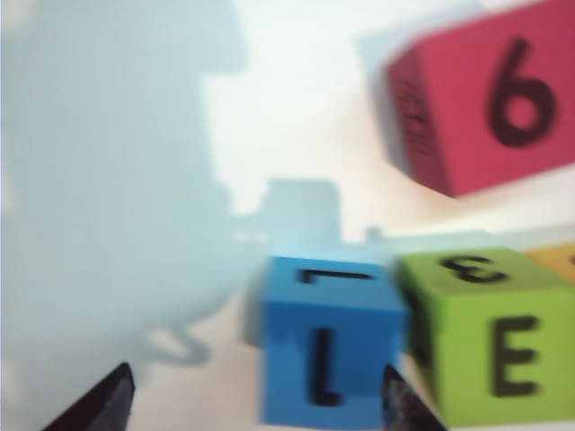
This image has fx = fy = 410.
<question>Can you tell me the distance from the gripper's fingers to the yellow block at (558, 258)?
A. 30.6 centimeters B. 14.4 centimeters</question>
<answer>B</answer>
